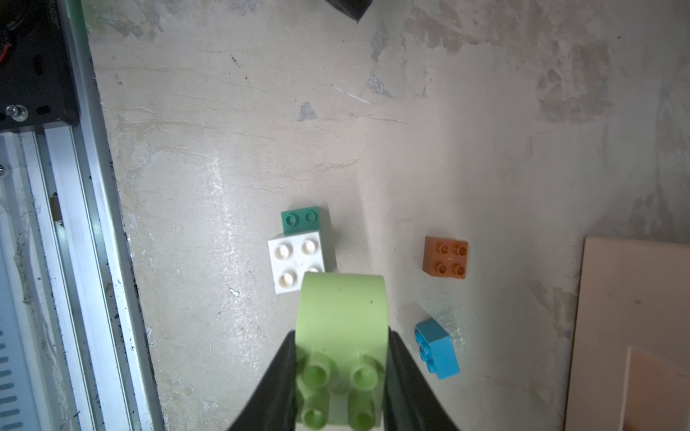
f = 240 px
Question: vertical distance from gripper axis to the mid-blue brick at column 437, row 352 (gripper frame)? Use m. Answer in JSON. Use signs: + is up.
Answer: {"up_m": -0.099}

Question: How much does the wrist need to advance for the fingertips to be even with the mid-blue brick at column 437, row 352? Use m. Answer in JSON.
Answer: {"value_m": 0.071}

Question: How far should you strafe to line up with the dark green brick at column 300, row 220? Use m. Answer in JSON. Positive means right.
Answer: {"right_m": -0.036}

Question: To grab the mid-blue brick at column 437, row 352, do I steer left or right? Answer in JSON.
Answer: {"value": "right"}

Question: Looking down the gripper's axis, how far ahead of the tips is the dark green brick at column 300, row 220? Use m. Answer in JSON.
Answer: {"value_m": 0.118}

